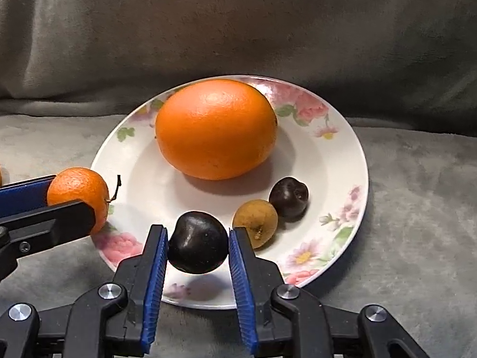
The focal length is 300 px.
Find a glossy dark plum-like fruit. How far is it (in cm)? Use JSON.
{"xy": [198, 246], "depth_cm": 11.6}
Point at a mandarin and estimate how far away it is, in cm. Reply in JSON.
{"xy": [217, 128], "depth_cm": 16.3}
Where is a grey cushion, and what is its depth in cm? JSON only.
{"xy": [439, 196], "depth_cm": 15.6}
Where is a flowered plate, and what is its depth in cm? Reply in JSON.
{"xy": [318, 148], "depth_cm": 18.8}
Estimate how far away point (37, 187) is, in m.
0.151
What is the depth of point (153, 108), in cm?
23.5
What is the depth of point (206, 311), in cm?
15.2
